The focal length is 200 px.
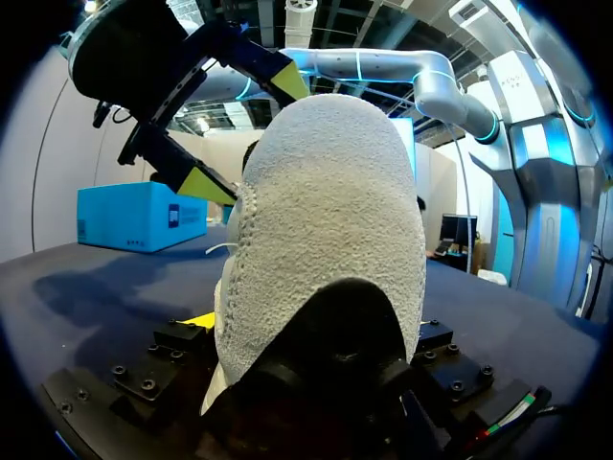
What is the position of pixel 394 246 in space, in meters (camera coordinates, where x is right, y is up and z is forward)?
(0.030, -0.004, 0.064)

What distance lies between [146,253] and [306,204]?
401 millimetres

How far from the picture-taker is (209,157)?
7.604 ft

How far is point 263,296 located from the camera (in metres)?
0.061

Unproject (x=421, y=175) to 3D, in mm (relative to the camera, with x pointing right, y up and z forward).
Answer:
(1408, 709, 2074)

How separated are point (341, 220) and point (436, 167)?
9.446 feet

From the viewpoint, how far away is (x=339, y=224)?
0.211 ft

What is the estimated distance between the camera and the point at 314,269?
62 mm

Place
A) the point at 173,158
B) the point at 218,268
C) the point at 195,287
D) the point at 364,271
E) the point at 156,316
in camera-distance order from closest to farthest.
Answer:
the point at 364,271, the point at 173,158, the point at 156,316, the point at 195,287, the point at 218,268

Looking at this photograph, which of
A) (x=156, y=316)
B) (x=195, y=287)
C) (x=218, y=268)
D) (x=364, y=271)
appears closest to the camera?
(x=364, y=271)

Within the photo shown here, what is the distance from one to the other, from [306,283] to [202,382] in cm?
6.3

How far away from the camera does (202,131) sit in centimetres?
463.7

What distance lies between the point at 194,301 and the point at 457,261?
2376mm

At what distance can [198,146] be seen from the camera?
7.392 feet

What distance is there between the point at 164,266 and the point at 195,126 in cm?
598.1

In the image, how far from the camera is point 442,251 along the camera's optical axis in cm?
189.4

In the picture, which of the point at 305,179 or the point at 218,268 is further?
the point at 218,268

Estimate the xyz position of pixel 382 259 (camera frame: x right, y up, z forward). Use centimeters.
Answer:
(2.6, -0.8, 6.3)

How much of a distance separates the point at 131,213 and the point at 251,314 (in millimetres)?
411

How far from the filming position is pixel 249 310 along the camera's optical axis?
0.199 ft

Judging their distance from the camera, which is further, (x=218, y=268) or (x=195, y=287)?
(x=218, y=268)

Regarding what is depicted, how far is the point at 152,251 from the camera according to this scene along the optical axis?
318 mm
